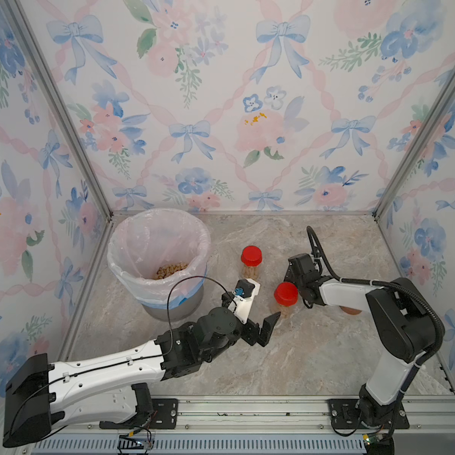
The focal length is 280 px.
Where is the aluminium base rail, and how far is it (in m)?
(214, 416), 0.770 m
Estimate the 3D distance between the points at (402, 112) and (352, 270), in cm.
55.5
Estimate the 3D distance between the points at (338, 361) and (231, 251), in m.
0.519
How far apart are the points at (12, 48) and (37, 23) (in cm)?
9.6
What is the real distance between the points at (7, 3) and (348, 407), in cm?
133.5
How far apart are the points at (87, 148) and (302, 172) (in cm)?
81.2
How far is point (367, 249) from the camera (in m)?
1.112
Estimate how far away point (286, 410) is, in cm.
78.2
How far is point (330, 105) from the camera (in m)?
0.918
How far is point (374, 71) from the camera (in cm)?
83.8
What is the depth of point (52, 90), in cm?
84.2
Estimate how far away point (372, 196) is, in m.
1.211
